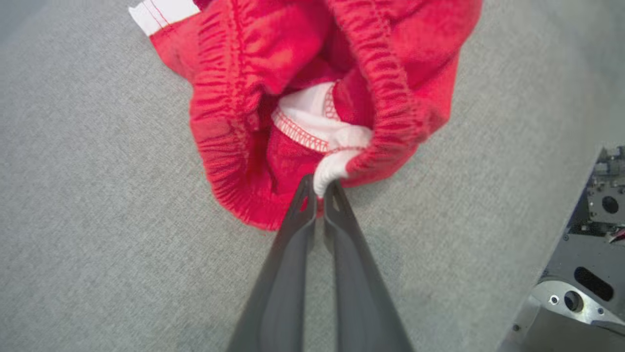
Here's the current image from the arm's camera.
> I'd like to know the distance between the point at (85,84) and the point at (72,335). Answer in meters. Tell me briefly.
The point at (85,84) and the point at (72,335) are 0.156 metres apart.
> Is the distance from the camera to the point at (85,84) smaller than the distance from the camera to the point at (66,254)?
no
> is the point at (72,335) closer than 0.2 metres to the camera
yes
> Depth reading at the point at (125,217), in meters? Tell me briefly.
In camera coordinates, the point at (125,217) has a depth of 0.132 metres.
> If I'm looking through this camera, how far away is the point at (260,195), in meters? Tell me briefly.
Looking through the camera, the point at (260,195) is about 0.125 metres away.
> Estimate the camera's range to the point at (81,170). Answer in meters. Tell me briefly.
The point at (81,170) lies at roughly 0.141 metres from the camera.
